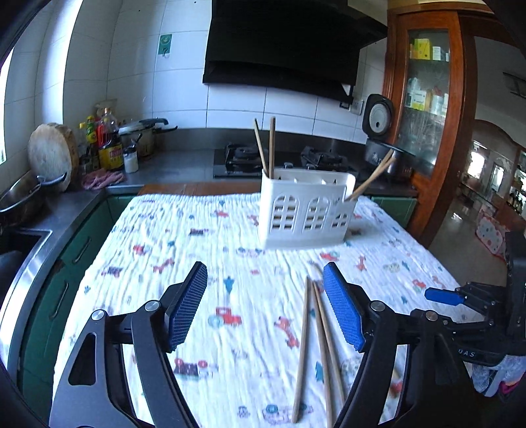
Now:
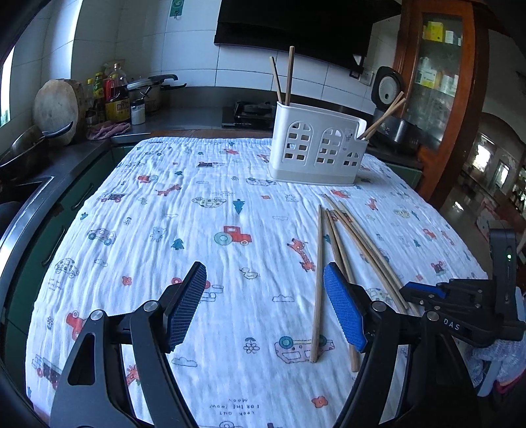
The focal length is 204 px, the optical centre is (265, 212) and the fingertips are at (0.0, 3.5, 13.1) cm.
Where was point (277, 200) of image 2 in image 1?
[266, 274]
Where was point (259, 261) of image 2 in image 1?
[248, 342]
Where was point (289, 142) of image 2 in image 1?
[276, 214]
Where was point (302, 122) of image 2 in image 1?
[287, 195]
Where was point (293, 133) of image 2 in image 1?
[279, 206]
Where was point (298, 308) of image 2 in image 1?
[282, 381]
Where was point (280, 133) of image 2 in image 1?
[266, 205]
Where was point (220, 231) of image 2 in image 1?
[213, 314]
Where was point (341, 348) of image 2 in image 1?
[319, 410]
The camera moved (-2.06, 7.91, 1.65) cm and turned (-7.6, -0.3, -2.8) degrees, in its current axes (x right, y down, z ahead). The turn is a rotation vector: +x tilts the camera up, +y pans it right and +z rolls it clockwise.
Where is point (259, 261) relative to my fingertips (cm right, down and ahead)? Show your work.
Same point in image 1: (248, 342)
Lens distortion: too large to triangulate
Depth by eye ~ 22.6 cm
Right of the camera = (x - centre x) * depth / focal length = (259 - 265) * 22.6 / 204 = -0.7 cm
Down from the camera = (y - centre y) * depth / focal length = (261 - 212) * 22.6 / 204 = 5.4 cm
Offset = (right, down, depth) - fingertips = (-0.7, 5.4, 22.6) - (0.0, 3.5, 13.1) = (-0.7, 1.9, 9.5) cm
Between the fingers? no
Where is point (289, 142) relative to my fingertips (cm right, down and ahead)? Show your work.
Same point in image 1: (276, 214)
Lens distortion: too large to triangulate
Depth by eye ~ 33.8 cm
Right of the camera ~ 4.2 cm
Down from the camera ~ -12.3 cm
Offset = (right, down, depth) - fingertips = (4.2, -12.3, 33.8) - (0.0, 3.5, 13.1) = (4.2, -15.8, 20.7) cm
Between the fingers? no
